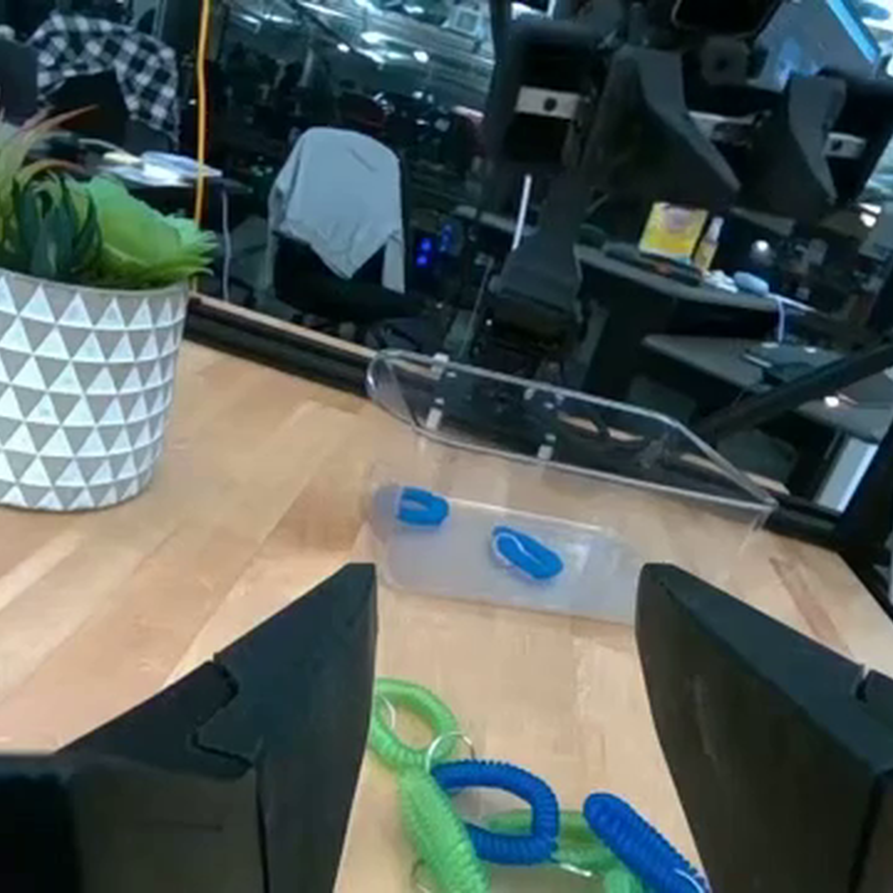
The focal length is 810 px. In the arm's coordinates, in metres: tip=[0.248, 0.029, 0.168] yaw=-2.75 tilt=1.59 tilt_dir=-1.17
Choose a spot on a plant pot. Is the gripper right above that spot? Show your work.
Plant pot: at (45, 350)
Where the gripper would land: below the image
Offset right in the image ≈ -0.179 m
Offset up in the image ≈ 0.290 m
Image right, in the arm's axes = (cos(yaw), sin(yaw)) = (cos(-2.75), sin(-2.75)) = (-0.924, -0.382)
Image up, in the arm's axes = (-sin(yaw), cos(yaw)) = (0.382, -0.924)
Move = offset right · image right + offset up · image up = -0.179 · (-0.924, -0.382) + 0.290 · (0.382, -0.924) = (0.276, -0.200) m
New position = tip + move = (0.248, 0.029) + (0.276, -0.200) = (0.524, -0.171) m
Distance to move = √(0.276² + (-0.200)²) = 0.341 m
Lined up (within 0.02 m)? 0.341 ≥ 0.02, so no
